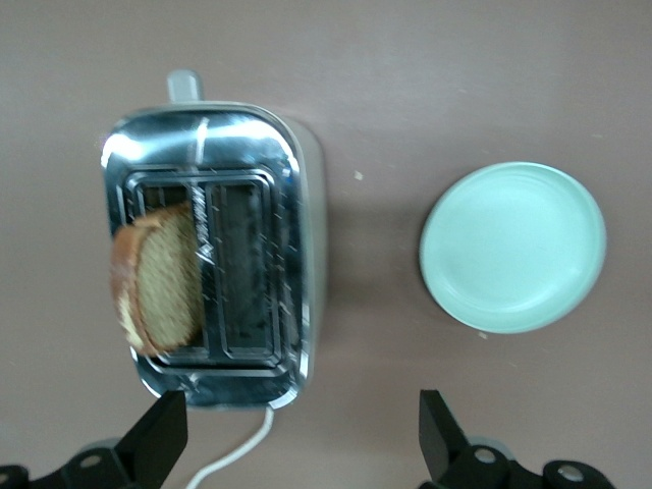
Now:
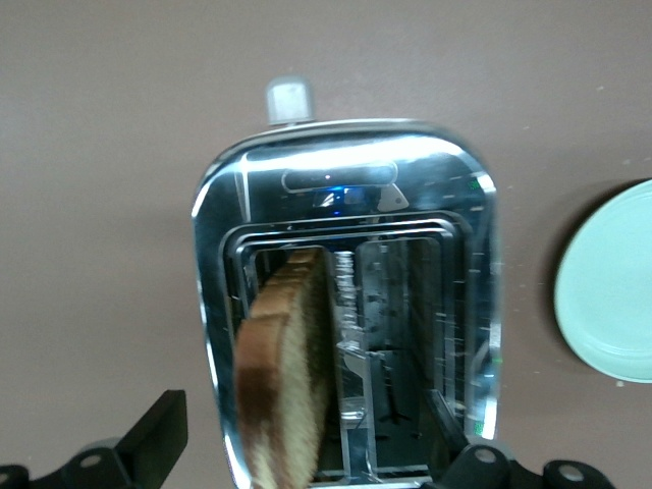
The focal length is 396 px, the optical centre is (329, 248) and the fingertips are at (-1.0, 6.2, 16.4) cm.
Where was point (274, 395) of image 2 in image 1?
[134, 269]
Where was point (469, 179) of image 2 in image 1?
[276, 145]
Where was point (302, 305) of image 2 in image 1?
[175, 225]
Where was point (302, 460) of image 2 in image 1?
[166, 327]
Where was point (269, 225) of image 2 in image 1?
[150, 169]
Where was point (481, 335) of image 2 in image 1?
[291, 253]
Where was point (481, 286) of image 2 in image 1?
[290, 219]
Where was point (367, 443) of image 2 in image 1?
[219, 326]
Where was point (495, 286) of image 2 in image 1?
[300, 220]
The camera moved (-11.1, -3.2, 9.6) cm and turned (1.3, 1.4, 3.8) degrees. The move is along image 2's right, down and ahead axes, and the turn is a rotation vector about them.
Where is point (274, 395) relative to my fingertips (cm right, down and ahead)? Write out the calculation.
Same point in image 1: (134, 269)
Lens distortion: small
With the camera's turn undone = (134, 269) rotated by (-1.3, -1.4, -3.8) degrees = (124, 292)
Parallax in x = 124 - 274 = -150 px
Pixels from centre = 124 - 329 = -205 px
Depth = (focal length × move right - pixels from centre × move ahead) / parallax = (396 × (-11.1) - (-205) × 9.6) / (-150) = (-4395.6 - (-1968)) / (-150) = -2427.6 / (-150) = 16.2 cm
Right of the camera = (x - centre x) × depth / focal length = (274 - 329) × 16.2 / 396 = -2.2 cm
Down from the camera = (y - centre y) × depth / focal length = (395 - 248) × 16.2 / 396 = 6.0 cm
Offset = (right, down, depth) - fingertips = (-2.2, 6.0, 16.2) - (-1.0, 6.2, 16.4) = (-1.2, -0.2, -0.2) cm
Between the fingers? yes
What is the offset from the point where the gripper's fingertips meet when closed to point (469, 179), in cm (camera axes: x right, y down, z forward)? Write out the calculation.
Same point in image 1: (276, 145)
Lens distortion: small
With the camera's turn undone = (276, 145) rotated by (-1.3, -1.4, -3.8) degrees = (260, 158)
Parallax in x = 260 - 469 = -209 px
Pixels from centre = 260 - 329 = -69 px
Depth = (focal length × move right - pixels from centre × move ahead) / parallax = (396 × (-11.1) - (-69) × 9.6) / (-209) = (-4395.6 - (-662.4)) / (-209) = -3733.2 / (-209) = 17.9 cm
Right of the camera = (x - centre x) × depth / focal length = (469 - 329) × 17.9 / 396 = 6.3 cm
Down from the camera = (y - centre y) × depth / focal length = (179 - 248) × 17.9 / 396 = -3.1 cm
Offset = (right, down, depth) - fingertips = (6.3, -3.1, 17.9) - (-1.0, 6.2, 16.4) = (7.3, -9.3, 1.5) cm
Between the fingers? no
